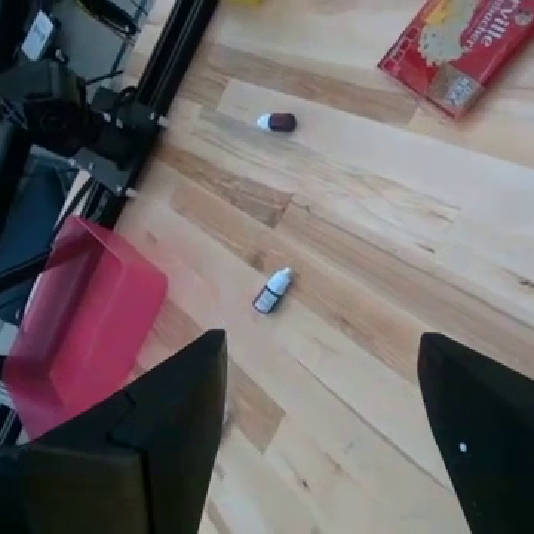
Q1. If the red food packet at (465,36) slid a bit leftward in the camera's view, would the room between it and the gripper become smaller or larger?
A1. Smaller.

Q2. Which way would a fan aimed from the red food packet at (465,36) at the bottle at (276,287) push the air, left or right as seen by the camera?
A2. Left.

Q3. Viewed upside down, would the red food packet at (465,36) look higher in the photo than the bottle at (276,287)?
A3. No.

